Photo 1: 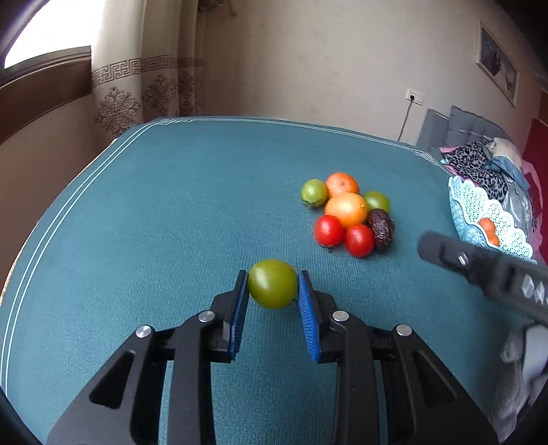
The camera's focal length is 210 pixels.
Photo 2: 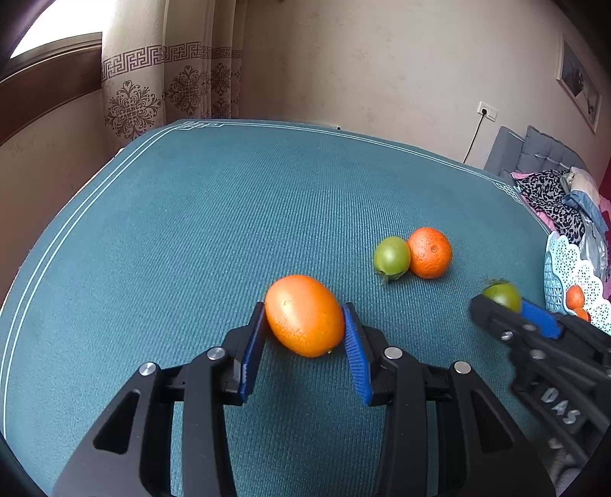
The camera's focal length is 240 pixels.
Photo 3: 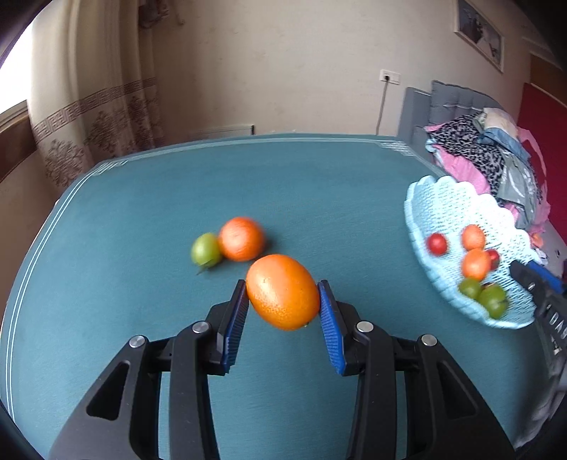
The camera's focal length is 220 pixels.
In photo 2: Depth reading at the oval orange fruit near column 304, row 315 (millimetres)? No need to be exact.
101 mm
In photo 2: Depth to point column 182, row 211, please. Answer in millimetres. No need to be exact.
180 mm
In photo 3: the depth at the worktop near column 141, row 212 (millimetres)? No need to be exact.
240 mm
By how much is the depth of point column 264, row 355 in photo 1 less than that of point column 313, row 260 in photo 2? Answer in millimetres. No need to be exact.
53 mm
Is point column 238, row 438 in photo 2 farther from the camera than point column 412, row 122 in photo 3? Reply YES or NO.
NO
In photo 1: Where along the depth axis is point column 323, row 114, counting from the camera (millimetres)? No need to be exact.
1286 mm
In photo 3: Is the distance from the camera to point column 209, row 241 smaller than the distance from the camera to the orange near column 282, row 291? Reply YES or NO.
NO
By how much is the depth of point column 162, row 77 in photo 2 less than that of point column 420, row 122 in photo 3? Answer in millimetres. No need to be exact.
871 mm
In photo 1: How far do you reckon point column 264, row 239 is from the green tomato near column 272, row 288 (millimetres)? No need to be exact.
75 mm
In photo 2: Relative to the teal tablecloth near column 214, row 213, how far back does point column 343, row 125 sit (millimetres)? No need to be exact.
1033 mm
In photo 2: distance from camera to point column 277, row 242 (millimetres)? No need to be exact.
172 mm
